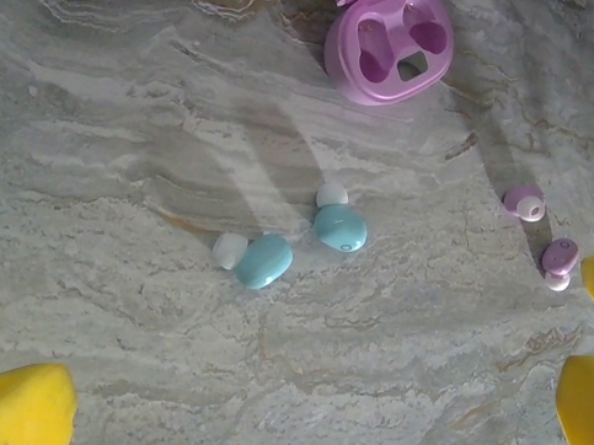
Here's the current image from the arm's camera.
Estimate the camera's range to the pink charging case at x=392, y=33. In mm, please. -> 182mm.
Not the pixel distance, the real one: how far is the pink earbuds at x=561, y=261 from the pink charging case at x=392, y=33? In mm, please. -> 153mm.
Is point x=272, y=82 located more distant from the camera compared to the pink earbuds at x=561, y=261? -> No.
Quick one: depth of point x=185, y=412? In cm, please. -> 16.8cm.
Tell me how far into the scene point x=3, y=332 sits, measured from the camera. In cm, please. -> 14.0cm.
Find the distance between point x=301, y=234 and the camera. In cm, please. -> 18.7cm.
